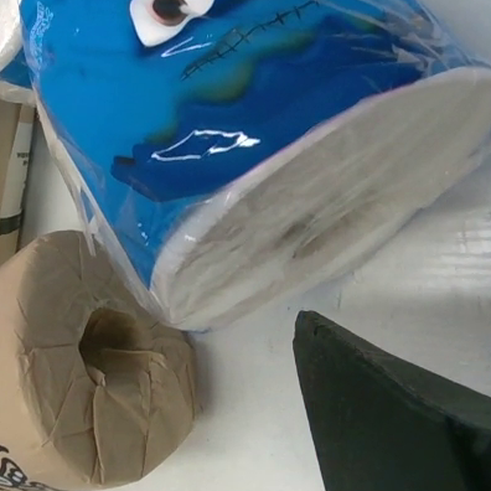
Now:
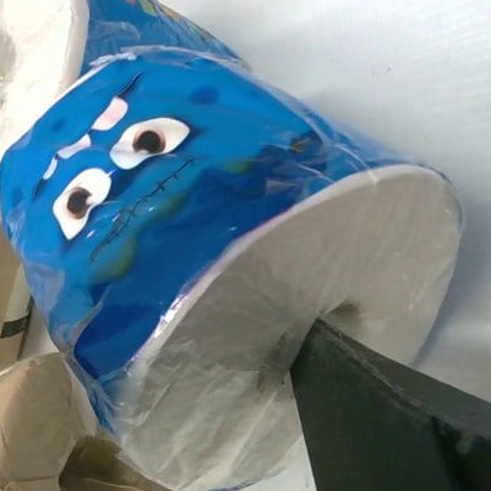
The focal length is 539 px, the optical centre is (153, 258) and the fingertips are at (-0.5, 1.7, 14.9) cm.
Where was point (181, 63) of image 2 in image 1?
out of view
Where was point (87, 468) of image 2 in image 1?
[102, 340]
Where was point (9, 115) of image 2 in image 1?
out of view
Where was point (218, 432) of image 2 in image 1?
[238, 270]
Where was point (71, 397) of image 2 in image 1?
[82, 270]
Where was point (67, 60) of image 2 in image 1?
out of view
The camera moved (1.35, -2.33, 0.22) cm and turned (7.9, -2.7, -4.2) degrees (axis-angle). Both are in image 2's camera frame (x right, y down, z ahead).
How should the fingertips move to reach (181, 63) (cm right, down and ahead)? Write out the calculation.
In image 1: out of view, so can't triangulate
Estimated depth ≈ 13.2 cm
Right of the camera = (x - centre x) · depth / focal length = (181 - 153) · 13.2 / 539 = 0.7 cm
Down from the camera = (y - centre y) · depth / focal length = (63 - 258) · 13.2 / 539 = -4.8 cm
From the fingertips = (right, down, depth) - fingertips = (0.7, -4.8, 13.2) - (-0.5, 1.7, 14.9) = (1.2, -6.5, -1.7) cm
Is that point where the fingertips would close? no
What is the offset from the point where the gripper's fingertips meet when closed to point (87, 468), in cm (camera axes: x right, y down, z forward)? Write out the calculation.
In image 1: (102, 340)
Lens distortion: small
Corrected for the turn = (102, 340) rotated by (-7.9, 2.7, 4.2) degrees = (118, 414)
Disparity in y = 414 - 468 = -54 px
Pixels from centre = 414 - 258 = 156 px
Depth = (focal length · move down - pixels from centre · move ahead) / disparity = (539 · (-2.33) - 156 · 0.22) / (-54) = (-1255.87 - 34.32) / (-54) = -1290.19 / (-54) = 23.9 cm
Right of the camera = (x - centre x) · depth / focal length = (87 - 153) · 23.9 / 539 = -2.9 cm
Down from the camera = (y - centre y) · depth / focal length = (468 - 258) · 23.9 / 539 = 9.3 cm
From the fingertips = (right, down, depth) - fingertips = (-2.9, 9.3, 23.9) - (-0.5, 1.7, 14.9) = (-2.4, 7.6, 9.0) cm
Is that point where the fingertips would close? no
